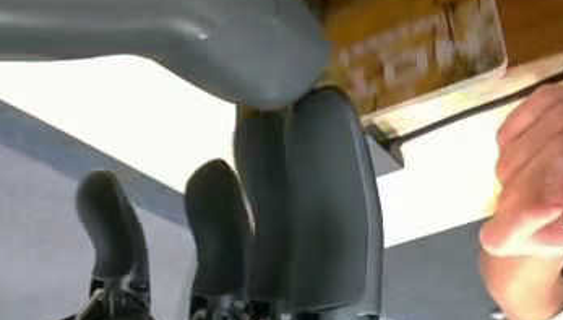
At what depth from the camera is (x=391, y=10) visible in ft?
0.54

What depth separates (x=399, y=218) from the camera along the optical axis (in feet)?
1.87

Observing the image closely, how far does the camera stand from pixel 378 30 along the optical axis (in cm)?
16.6

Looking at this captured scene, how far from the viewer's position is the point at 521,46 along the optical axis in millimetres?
156
